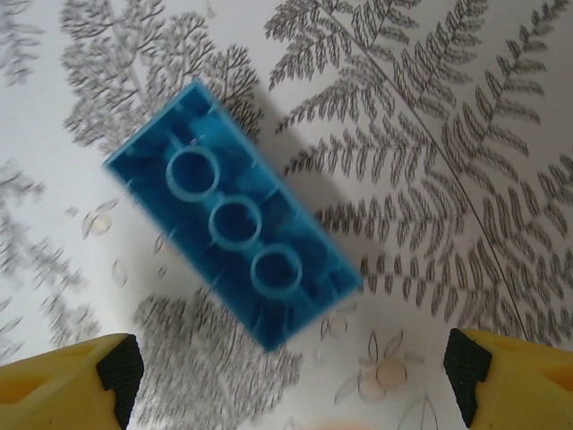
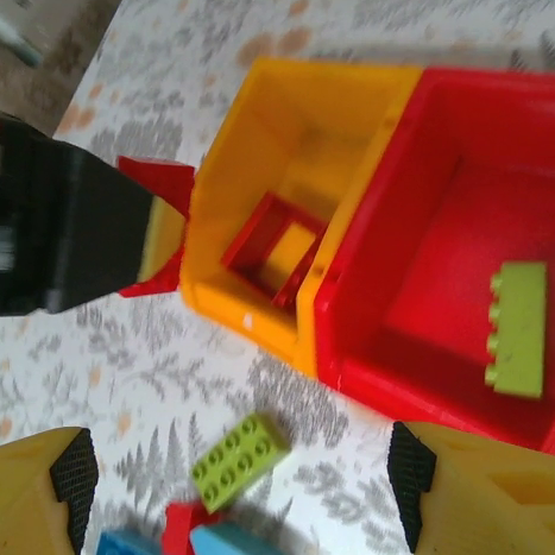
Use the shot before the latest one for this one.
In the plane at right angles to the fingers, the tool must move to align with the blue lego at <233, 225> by 1.6cm to the left and 3.1cm up.
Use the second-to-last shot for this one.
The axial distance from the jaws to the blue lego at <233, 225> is 1.2cm.
